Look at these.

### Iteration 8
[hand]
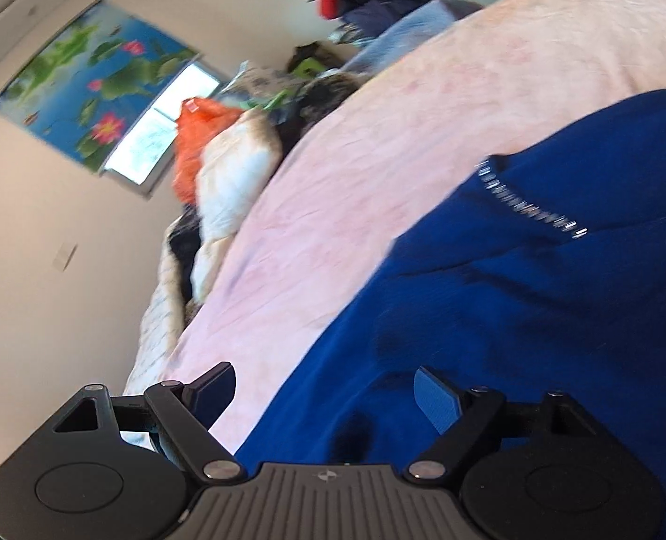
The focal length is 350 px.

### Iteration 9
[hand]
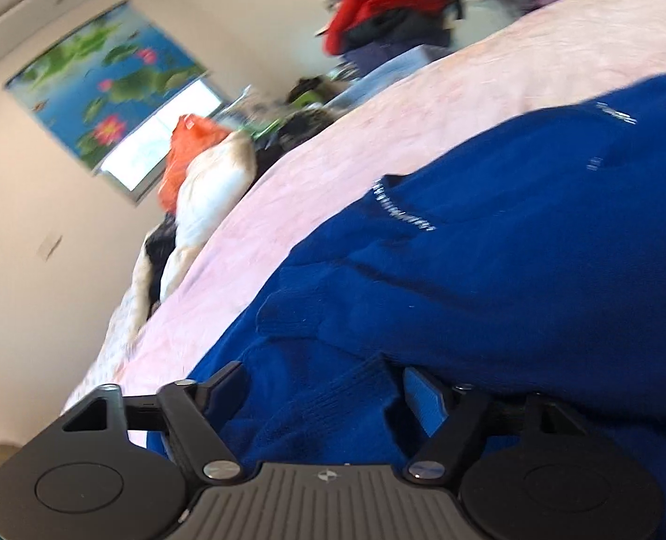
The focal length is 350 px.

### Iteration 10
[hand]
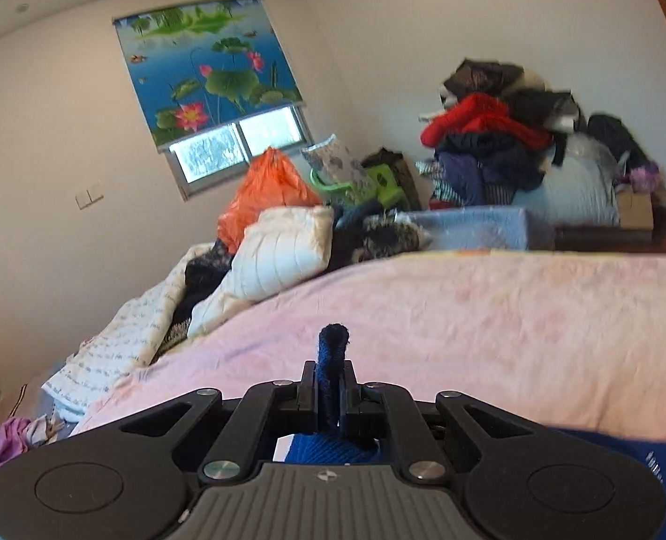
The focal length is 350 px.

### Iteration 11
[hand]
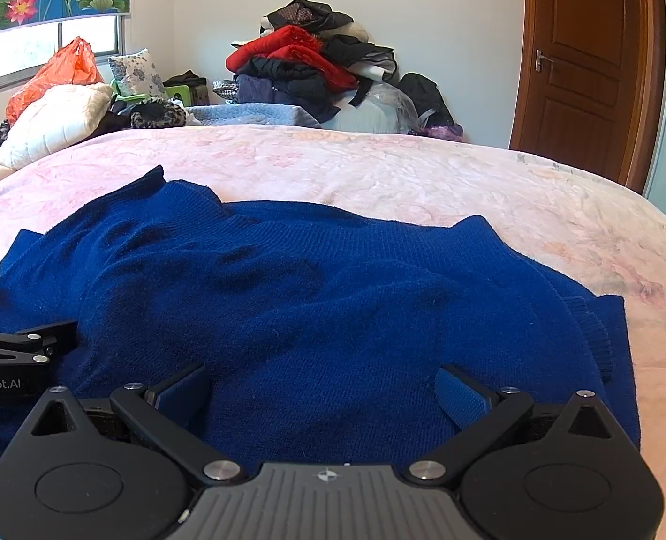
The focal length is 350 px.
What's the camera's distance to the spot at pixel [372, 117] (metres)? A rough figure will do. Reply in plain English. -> 1.7 m.
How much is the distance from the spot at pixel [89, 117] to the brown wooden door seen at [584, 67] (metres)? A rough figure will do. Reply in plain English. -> Roughly 2.5 m.
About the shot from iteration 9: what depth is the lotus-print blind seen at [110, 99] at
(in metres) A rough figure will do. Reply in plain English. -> That's 1.9 m.
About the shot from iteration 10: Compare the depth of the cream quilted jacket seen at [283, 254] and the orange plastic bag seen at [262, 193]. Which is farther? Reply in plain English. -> My answer is the orange plastic bag.
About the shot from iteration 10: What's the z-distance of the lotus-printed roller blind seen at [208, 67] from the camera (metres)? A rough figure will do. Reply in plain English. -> Its depth is about 2.1 m.
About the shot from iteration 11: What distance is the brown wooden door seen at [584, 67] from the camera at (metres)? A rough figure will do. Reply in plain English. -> About 1.5 m from the camera.
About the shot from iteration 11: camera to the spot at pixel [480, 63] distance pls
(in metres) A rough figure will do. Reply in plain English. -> Somewhere near 1.8 m.
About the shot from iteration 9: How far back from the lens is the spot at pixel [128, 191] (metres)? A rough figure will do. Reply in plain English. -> About 2.0 m from the camera.
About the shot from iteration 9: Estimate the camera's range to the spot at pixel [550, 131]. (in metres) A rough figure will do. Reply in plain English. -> I'd say 0.2 m.
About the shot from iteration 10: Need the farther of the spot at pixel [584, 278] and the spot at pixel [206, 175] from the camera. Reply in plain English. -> I'd go with the spot at pixel [206, 175].
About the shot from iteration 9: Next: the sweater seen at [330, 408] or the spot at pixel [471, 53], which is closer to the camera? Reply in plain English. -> The sweater seen at [330, 408] sits closer.
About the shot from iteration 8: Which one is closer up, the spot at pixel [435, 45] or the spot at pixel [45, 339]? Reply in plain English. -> The closer one is the spot at pixel [435, 45].
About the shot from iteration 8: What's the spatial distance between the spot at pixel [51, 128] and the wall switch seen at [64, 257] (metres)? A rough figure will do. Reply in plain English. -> I'd say 0.9 m.
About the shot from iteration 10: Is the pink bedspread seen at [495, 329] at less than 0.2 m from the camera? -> No.
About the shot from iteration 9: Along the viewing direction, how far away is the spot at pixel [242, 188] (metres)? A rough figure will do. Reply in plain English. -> The camera is 0.8 m from the spot at pixel [242, 188].
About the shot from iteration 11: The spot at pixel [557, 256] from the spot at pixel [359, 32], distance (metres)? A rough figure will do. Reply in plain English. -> Approximately 2.1 m.
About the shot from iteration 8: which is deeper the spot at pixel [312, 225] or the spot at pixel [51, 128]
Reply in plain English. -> The farther one is the spot at pixel [51, 128].
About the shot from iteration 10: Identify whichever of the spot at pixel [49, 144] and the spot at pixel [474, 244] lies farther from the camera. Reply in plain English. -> The farther one is the spot at pixel [49, 144].
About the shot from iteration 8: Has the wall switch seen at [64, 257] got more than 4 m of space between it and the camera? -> No.
